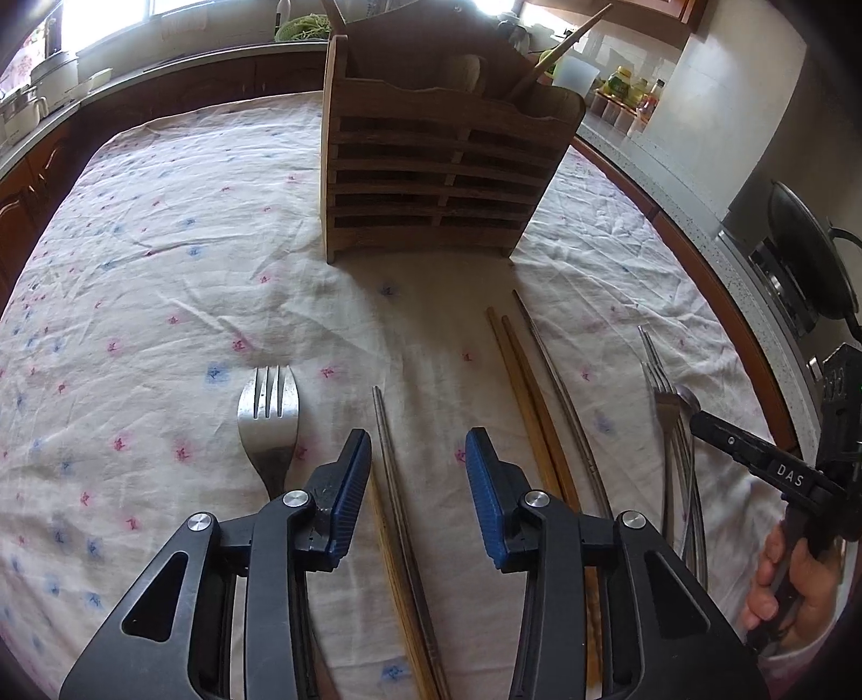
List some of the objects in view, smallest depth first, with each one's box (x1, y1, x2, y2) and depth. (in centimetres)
- silver metal fork: [237, 365, 299, 500], 13.3 cm
- wooden chopstick: [486, 307, 601, 687], 15.3 cm
- wooden utensil holder: [321, 35, 585, 263], 16.2 cm
- silver metal fork: [641, 362, 679, 548], 18.0 cm

